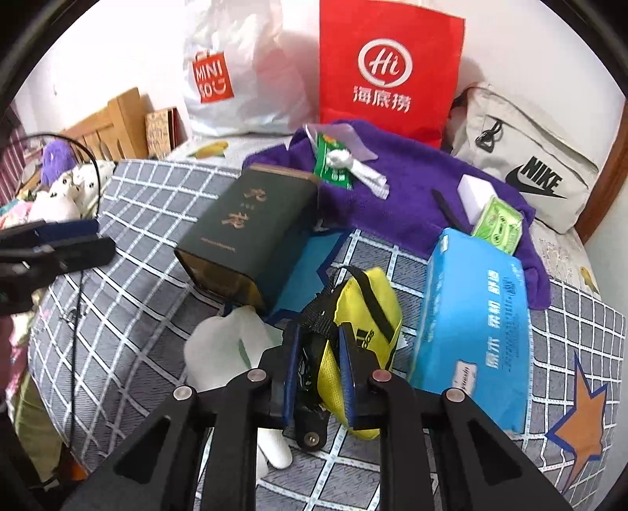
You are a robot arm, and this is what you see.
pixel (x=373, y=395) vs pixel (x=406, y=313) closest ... pixel (x=373, y=395)
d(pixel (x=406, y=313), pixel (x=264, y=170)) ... 7.3 in
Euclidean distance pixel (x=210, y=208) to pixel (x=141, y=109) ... 32.9 in
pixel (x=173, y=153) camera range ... 15.0 in
